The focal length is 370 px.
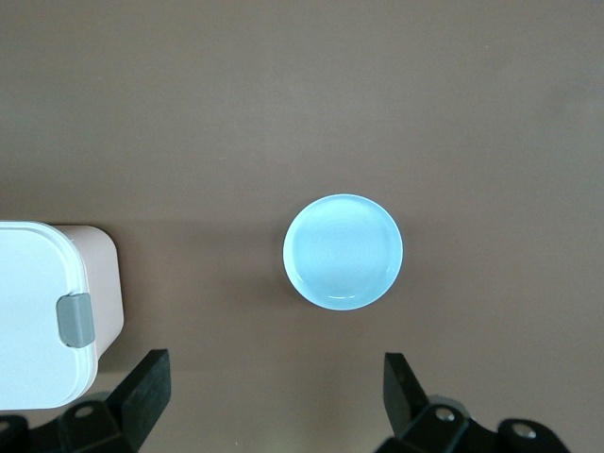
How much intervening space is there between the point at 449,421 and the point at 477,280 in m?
0.542

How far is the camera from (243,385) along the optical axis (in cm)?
61.5

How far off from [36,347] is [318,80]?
1.676 ft

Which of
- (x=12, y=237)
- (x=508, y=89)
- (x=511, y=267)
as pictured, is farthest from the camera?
(x=511, y=267)

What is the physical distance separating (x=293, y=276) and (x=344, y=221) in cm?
11.7

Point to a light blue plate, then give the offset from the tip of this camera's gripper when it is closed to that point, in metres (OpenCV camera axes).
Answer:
(343, 252), offset (0.073, -0.021, 0.410)

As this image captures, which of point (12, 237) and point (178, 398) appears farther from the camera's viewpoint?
point (178, 398)

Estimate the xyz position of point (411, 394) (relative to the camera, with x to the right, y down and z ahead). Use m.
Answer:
(0.034, 0.053, 0.116)

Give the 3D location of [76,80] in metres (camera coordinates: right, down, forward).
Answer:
(-0.335, -0.217, 0.533)

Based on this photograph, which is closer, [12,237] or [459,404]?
[12,237]

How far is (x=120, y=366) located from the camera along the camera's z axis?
609mm

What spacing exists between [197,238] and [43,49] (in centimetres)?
35.0

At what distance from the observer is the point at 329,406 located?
622 millimetres

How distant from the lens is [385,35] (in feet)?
1.719

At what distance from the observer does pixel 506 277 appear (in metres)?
0.585

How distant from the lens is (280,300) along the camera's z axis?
0.591m

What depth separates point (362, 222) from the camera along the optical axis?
0.566m

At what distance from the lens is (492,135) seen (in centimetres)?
54.8
